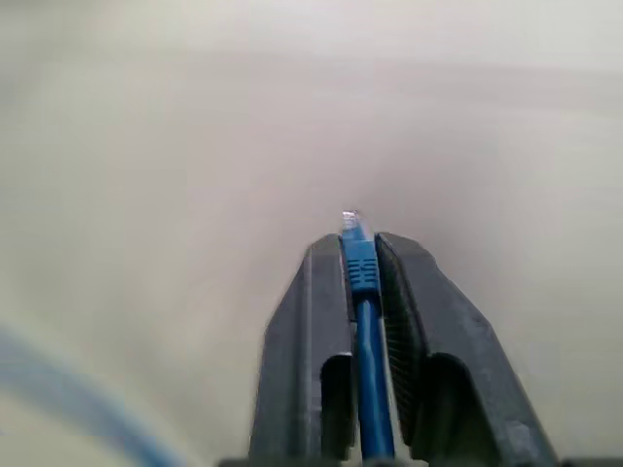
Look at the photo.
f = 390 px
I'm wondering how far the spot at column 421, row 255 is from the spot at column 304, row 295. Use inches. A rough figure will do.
1 inch
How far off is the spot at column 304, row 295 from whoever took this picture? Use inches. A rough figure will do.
3 inches
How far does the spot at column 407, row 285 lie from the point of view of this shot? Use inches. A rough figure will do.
3 inches
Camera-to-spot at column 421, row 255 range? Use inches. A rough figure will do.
3 inches
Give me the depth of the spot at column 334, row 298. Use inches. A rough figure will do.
3 inches
